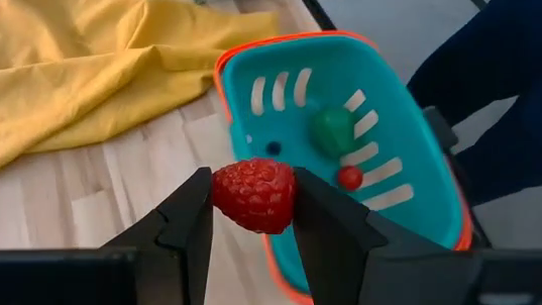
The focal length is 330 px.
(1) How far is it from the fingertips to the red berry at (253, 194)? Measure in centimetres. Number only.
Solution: 1.4
